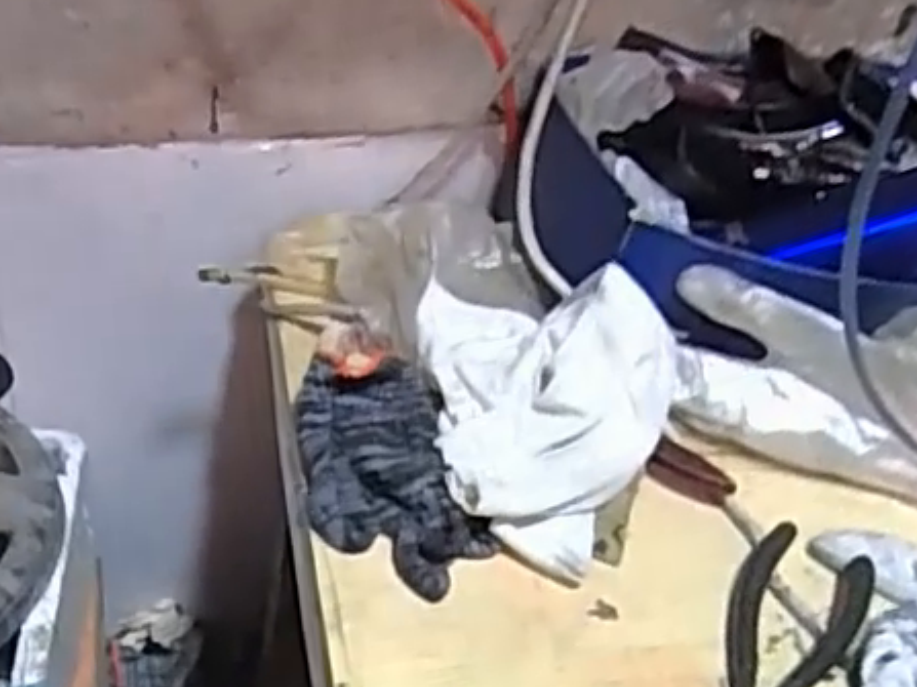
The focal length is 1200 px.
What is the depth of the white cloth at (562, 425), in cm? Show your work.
Edge pixels: (584, 285), (582, 581)
True size ≈ 15.6 cm
Size in pixels = √((584 − 582)² + (581 − 285)²) = 296 px
Distance from the camera = focal length × true size / size in pixels = 1200 × 15.6 / 296 = 63.2 cm
